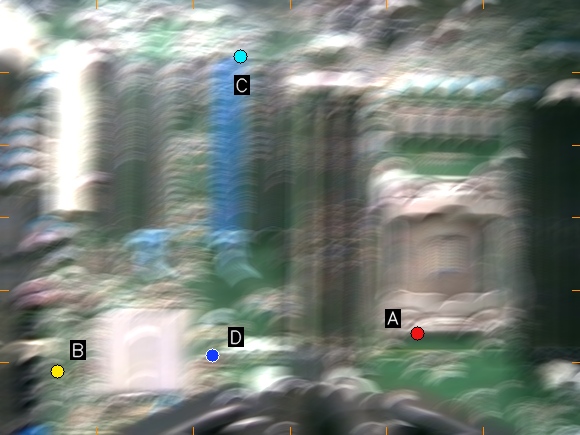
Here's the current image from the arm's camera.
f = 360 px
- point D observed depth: 0.191 m
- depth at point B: 0.188 m
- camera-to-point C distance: 0.195 m
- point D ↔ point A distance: 0.111 m
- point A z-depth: 0.190 m
